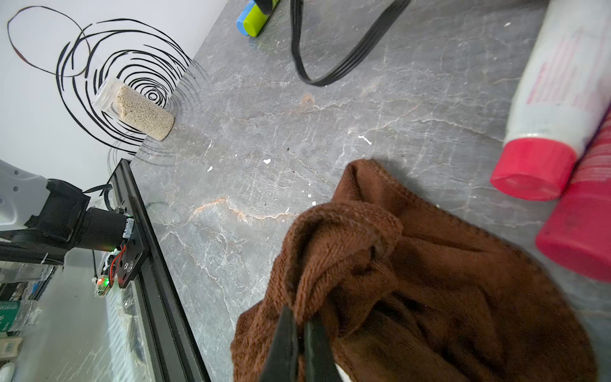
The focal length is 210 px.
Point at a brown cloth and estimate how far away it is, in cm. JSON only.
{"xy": [436, 304], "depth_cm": 11.8}
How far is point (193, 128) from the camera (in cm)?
40.8
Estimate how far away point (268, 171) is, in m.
0.249
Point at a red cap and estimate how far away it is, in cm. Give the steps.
Location: (535, 165)
Edge pixels: (520, 198), (546, 139)
Apparent span = sqrt((546 - 520)^2 + (198 - 139)^2) = 64 px
Real span ≈ 3.1 cm
Depth = focal length * real span / apparent span = 210 * 3.1 / 64 = 10.2 cm
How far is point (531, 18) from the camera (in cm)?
15.0
